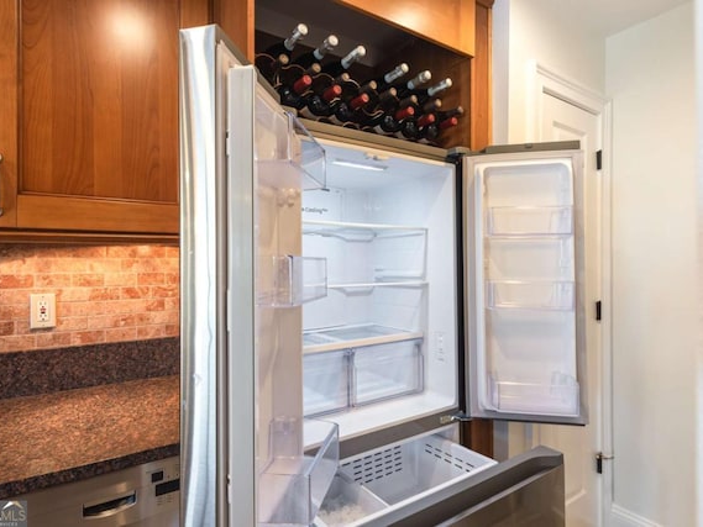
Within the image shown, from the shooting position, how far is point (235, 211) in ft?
1.72

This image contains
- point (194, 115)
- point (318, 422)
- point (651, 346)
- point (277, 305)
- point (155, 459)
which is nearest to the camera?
point (194, 115)

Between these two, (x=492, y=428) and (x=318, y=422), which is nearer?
(x=318, y=422)

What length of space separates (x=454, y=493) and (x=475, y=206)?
35.8 inches

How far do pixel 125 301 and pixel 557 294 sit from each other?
155 centimetres

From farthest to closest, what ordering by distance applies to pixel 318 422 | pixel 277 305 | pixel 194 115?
1. pixel 318 422
2. pixel 277 305
3. pixel 194 115

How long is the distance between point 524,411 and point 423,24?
1.37 meters

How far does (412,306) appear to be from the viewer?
1592 mm

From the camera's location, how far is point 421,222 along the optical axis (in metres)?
1.52

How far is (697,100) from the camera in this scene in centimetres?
27

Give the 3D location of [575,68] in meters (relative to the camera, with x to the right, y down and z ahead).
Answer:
(1.01, -0.88, 1.72)

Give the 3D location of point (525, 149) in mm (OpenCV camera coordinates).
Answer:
(595, -390, 1306)

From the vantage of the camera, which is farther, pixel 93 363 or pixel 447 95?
pixel 447 95

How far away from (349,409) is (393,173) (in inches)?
35.2

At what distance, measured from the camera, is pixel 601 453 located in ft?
6.12

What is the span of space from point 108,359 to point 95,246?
0.40m

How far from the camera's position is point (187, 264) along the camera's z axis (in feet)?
1.68

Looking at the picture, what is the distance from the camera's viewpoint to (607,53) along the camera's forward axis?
73.7 inches

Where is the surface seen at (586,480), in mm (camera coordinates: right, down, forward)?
(1110, 1029, 1815)

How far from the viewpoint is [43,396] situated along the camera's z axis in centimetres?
118

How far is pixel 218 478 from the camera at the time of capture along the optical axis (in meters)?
0.50

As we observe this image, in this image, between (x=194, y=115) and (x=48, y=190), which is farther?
(x=48, y=190)

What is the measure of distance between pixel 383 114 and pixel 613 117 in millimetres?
1277
